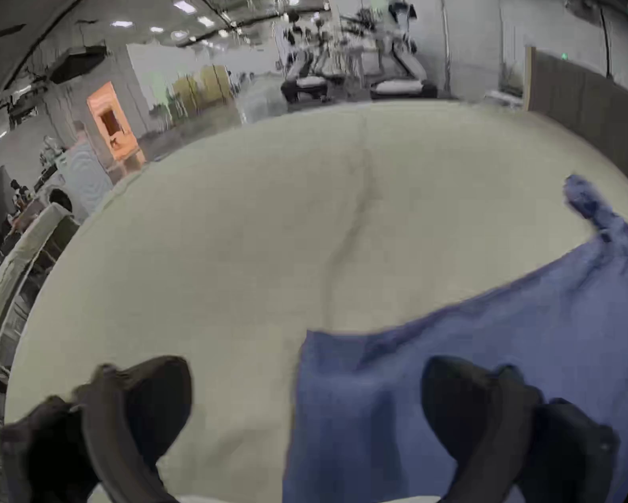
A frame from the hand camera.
Query: For this photo, is the point at 202,238 or the point at 384,253 closer to the camera?
Result: Pretty sure it's the point at 384,253.
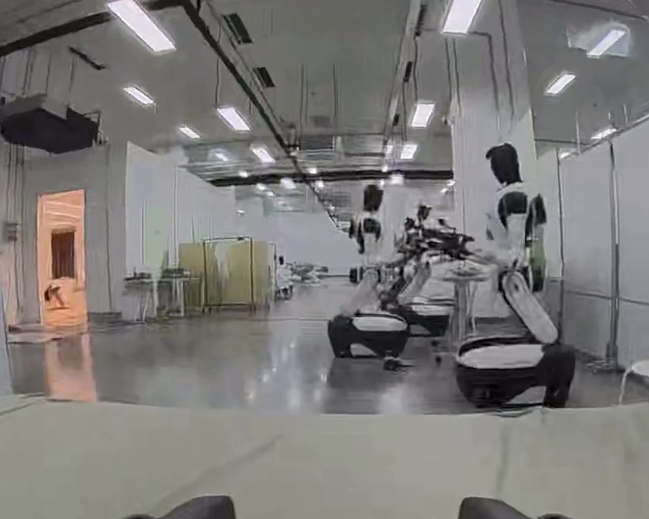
Query: For this photo, is the point at 158,165 or the point at 243,13 closer to the camera?
Result: Pretty sure it's the point at 243,13.
